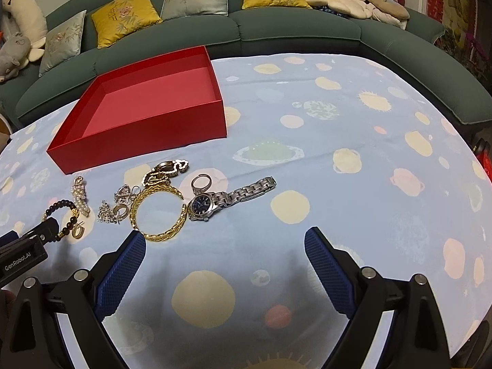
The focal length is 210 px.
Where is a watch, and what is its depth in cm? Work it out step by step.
Position in the image: (205, 205)
Opposite edges: (188, 214), (269, 176)
Apparent size = √((269 - 188)² + (214 - 176)²) = 89 px
Actual size ≈ 8.0 cm
Distance = focal length × actual size / apparent size = 210 × 8.0 / 89 = 18.9 cm
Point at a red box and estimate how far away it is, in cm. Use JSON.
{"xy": [159, 103], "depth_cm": 32.0}
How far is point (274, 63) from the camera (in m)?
0.376
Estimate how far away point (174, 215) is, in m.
0.184
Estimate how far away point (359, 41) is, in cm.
79.2
